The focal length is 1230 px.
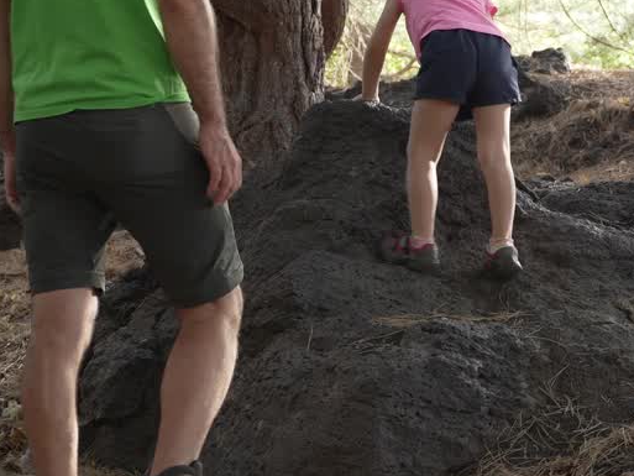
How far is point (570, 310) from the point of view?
14.9 feet

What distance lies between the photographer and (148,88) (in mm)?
3038

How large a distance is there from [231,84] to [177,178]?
327 cm

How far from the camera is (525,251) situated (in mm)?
4945

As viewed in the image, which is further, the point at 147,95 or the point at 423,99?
the point at 423,99

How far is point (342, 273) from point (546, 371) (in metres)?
0.83

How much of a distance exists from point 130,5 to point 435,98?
1.88 metres

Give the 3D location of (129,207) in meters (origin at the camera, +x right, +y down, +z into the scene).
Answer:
(-0.46, -0.08, 3.07)

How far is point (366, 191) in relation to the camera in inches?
195

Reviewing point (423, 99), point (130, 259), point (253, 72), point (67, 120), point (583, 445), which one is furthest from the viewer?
point (130, 259)

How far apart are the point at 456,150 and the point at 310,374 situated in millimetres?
1593

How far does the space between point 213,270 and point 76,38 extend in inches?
26.2

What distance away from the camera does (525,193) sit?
5342 mm

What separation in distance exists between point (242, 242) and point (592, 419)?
163 cm

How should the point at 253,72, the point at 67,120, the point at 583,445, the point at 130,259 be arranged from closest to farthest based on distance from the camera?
1. the point at 67,120
2. the point at 583,445
3. the point at 253,72
4. the point at 130,259

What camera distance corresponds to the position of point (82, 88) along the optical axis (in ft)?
9.88

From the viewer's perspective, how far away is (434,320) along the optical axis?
4274 mm

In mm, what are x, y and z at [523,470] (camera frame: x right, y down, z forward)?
(638, 715, 3825)

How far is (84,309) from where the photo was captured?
10.3 ft

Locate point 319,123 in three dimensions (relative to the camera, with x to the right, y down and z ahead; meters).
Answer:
(0.01, -0.49, 5.21)

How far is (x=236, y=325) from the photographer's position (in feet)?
10.8

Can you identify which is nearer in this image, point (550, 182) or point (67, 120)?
point (67, 120)

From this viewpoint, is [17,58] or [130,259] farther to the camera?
[130,259]
